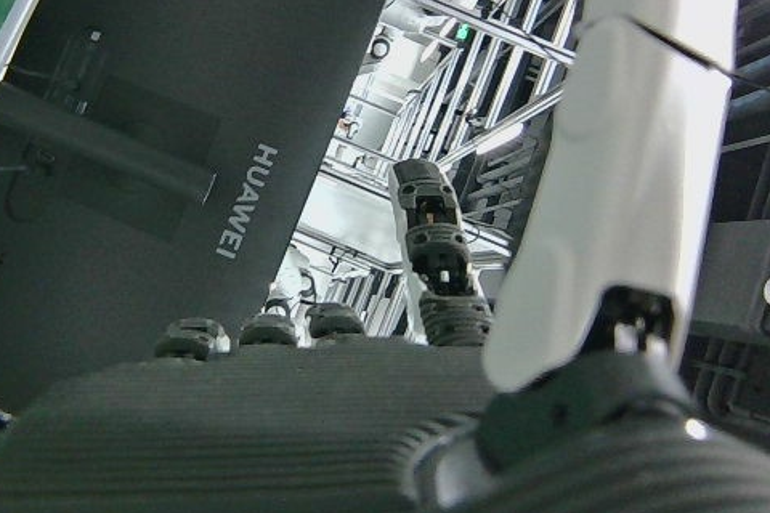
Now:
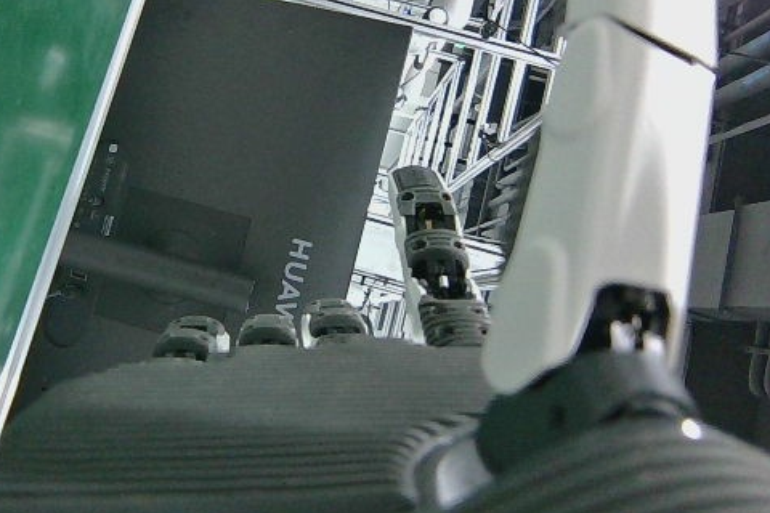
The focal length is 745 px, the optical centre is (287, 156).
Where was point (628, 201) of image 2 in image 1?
moved
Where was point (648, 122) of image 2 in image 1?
moved
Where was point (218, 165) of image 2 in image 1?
[196, 64]
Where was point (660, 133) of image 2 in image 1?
moved
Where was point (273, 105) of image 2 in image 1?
[256, 12]
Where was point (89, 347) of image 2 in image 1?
[47, 224]
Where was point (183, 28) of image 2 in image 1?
out of view
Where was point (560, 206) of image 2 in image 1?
on the gripper
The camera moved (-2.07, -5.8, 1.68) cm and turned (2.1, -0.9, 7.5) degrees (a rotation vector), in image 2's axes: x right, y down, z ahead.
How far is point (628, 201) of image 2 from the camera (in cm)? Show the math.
Match in image 1: it moved, so can't triangulate
Depth ≈ 7.4 cm
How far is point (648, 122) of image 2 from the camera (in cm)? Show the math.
Match in image 1: it moved, so can't triangulate
Depth ≈ 7.5 cm
